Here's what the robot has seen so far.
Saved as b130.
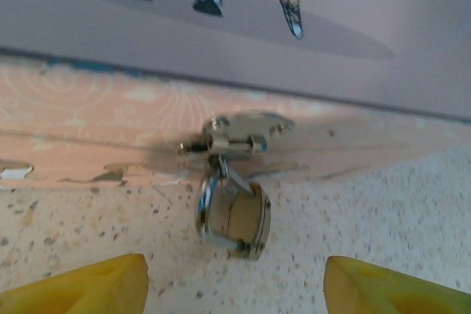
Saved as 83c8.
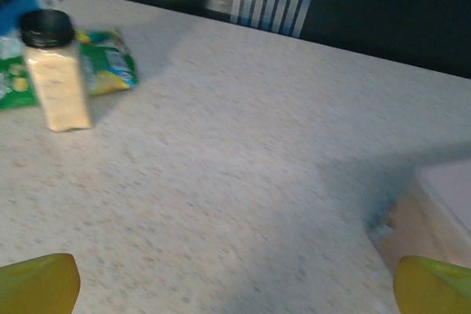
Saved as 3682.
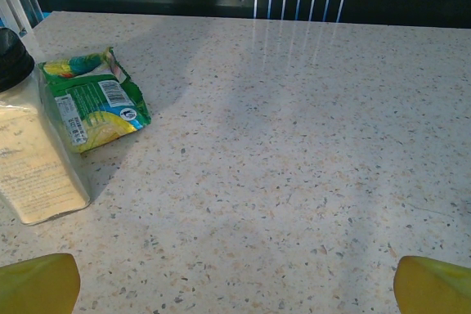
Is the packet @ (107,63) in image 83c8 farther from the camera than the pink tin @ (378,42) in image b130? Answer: Yes
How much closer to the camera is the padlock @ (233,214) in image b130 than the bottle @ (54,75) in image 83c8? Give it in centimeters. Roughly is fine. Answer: 14
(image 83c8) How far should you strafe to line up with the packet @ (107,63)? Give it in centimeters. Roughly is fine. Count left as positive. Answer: 15
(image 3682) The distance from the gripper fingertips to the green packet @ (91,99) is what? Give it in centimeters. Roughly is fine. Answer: 20
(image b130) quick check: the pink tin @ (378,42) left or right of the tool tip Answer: right
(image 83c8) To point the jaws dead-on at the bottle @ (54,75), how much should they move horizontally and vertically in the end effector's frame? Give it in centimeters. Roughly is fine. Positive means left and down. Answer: (16, -1)
